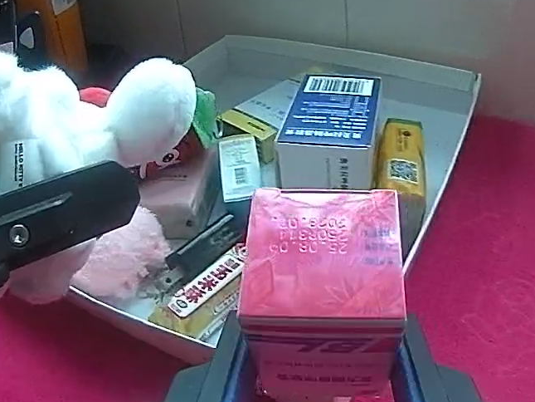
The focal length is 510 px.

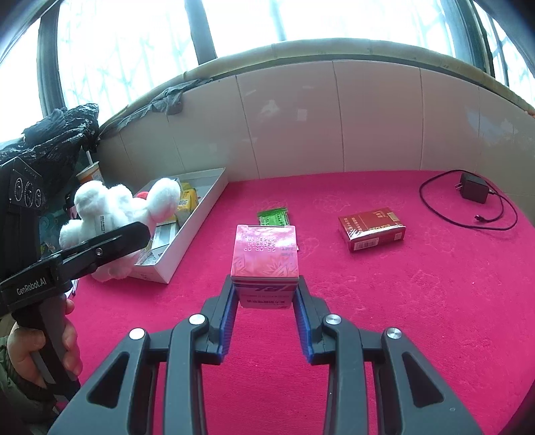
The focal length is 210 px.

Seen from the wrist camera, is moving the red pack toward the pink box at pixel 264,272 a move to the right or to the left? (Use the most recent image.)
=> left
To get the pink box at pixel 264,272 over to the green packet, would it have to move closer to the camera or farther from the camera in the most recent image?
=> farther
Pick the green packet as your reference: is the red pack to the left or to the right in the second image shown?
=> right
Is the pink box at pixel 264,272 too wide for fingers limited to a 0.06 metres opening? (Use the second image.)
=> no
